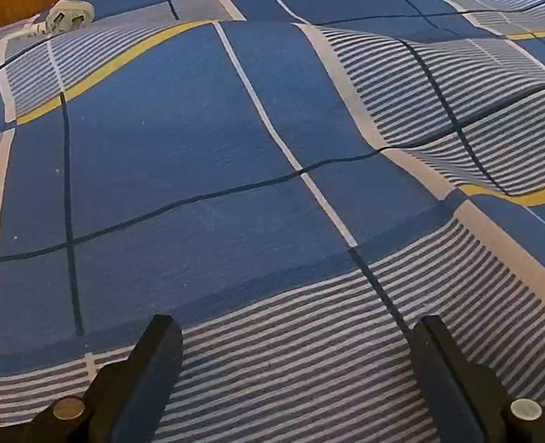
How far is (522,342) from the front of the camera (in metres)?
0.099

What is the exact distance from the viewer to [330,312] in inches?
4.97

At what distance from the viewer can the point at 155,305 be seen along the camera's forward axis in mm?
131

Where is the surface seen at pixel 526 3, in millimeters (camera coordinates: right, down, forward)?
(222, -191, 299)

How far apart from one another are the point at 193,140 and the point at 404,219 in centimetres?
9.6

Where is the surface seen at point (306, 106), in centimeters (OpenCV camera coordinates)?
(1.5, -5.2, 19.1)

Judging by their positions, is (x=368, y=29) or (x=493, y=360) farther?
(x=368, y=29)

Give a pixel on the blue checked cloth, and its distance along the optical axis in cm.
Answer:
(305, 137), 18.4 cm

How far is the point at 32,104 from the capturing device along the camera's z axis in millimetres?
214

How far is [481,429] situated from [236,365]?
2.71 inches

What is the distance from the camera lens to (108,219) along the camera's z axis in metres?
0.157

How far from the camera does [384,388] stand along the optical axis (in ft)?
0.354

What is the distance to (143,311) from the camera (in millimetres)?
129

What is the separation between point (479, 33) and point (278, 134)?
19.0 cm

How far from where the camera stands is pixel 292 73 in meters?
0.191

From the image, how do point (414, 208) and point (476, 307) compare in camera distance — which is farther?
point (414, 208)

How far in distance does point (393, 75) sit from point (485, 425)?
153mm

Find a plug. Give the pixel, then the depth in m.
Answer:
[65,17], 0.266 m

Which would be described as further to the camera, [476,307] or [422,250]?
[422,250]
